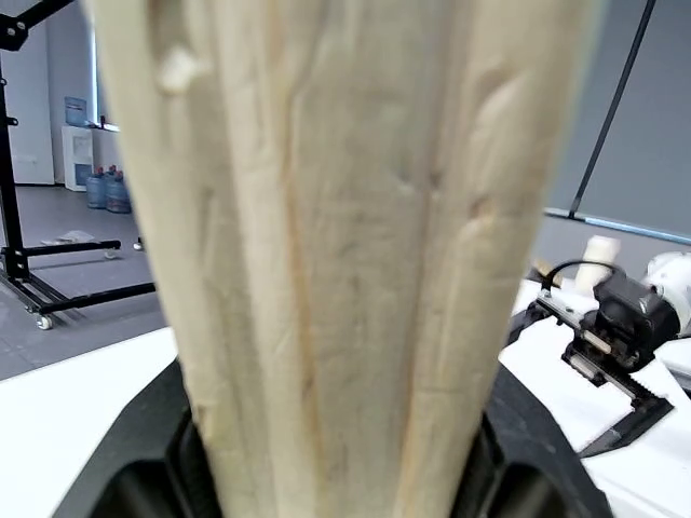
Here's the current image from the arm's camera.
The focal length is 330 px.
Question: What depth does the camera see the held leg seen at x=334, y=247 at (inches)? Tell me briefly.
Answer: 1.8 inches.

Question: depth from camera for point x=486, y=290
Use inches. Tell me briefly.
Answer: Close to 1.8 inches.

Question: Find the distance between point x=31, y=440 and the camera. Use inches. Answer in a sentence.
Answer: That's 10.3 inches.

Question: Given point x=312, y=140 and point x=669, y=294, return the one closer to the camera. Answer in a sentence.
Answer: Pretty sure it's point x=312, y=140.

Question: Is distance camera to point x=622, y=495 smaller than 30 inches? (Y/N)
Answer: Y

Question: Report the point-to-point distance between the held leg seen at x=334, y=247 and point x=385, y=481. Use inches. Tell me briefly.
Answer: Looks like 1.8 inches.

